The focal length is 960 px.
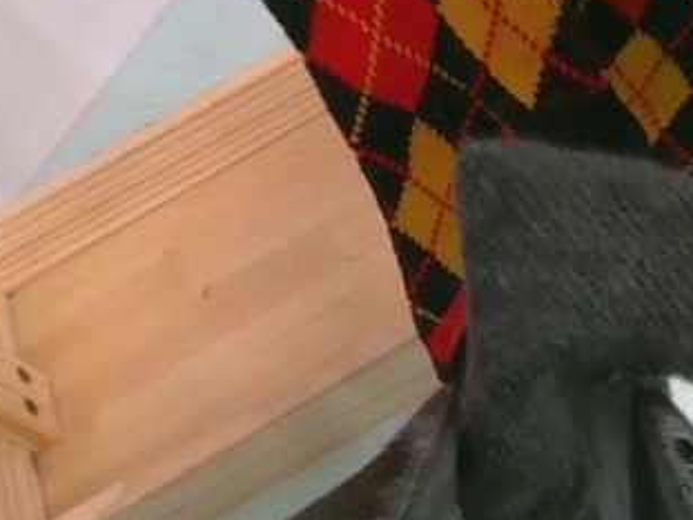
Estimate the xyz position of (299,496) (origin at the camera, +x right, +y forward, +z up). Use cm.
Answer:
(-2.1, 49.3, -11.9)

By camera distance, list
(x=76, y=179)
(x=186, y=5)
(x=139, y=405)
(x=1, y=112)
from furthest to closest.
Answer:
(x=186, y=5)
(x=1, y=112)
(x=76, y=179)
(x=139, y=405)

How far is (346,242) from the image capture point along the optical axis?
22.15 inches

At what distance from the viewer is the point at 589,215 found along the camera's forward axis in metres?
0.113

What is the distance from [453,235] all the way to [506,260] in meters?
0.185

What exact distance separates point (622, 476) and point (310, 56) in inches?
5.98

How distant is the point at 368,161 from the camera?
0.276 meters

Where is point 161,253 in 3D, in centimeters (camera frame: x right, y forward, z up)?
(-10.7, 61.7, 0.3)

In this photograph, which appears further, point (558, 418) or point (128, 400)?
point (128, 400)

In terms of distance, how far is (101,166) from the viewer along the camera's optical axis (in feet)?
2.026

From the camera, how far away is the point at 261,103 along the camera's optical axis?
24.13 inches

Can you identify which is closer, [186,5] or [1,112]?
[1,112]

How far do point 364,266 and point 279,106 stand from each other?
0.430 ft

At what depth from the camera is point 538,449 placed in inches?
4.86

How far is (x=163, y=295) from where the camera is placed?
598 mm

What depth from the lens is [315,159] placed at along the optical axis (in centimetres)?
61.0

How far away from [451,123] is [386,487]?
183 millimetres

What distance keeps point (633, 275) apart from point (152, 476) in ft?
1.288

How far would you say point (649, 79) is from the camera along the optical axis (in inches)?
10.60

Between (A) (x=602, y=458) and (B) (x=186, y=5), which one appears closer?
(A) (x=602, y=458)

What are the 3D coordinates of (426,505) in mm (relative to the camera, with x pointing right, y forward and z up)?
(8, 99, -25)

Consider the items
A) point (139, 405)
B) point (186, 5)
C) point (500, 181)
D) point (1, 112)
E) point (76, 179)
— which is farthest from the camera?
point (186, 5)

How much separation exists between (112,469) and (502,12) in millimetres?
391
